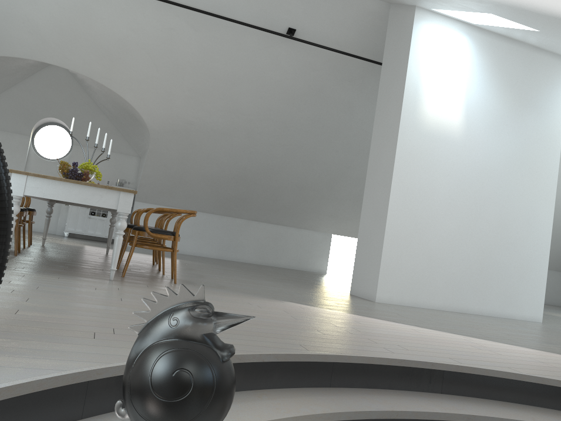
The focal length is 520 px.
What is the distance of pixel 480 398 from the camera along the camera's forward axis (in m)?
3.09

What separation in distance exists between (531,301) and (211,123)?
5.68m

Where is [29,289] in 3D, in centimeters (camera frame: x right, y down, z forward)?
(-163, 51, 340)

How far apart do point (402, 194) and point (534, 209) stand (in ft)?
7.03

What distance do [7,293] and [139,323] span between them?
91cm

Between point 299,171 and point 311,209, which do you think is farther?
point 311,209

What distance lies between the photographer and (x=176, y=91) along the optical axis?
8.34 m

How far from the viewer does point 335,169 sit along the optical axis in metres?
10.1

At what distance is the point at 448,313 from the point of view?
651cm

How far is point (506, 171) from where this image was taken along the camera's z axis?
7.11 metres

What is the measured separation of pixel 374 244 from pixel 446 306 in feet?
4.08

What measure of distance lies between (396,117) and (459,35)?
1454 millimetres

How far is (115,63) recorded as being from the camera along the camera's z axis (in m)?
7.84

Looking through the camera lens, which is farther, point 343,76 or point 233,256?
point 233,256

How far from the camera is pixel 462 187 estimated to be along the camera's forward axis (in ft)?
22.6

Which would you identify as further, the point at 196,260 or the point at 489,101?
the point at 196,260

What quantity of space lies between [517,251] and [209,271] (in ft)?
14.0

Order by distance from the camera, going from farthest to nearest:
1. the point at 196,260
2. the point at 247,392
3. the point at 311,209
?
the point at 311,209, the point at 196,260, the point at 247,392

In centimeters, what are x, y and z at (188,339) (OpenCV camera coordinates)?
(-26, 37, 151)

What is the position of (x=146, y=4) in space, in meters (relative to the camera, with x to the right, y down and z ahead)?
(-1.85, -2.84, 7.12)

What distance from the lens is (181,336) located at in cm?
151

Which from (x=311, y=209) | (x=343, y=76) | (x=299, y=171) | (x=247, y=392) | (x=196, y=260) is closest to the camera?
(x=247, y=392)

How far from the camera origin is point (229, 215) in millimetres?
11025
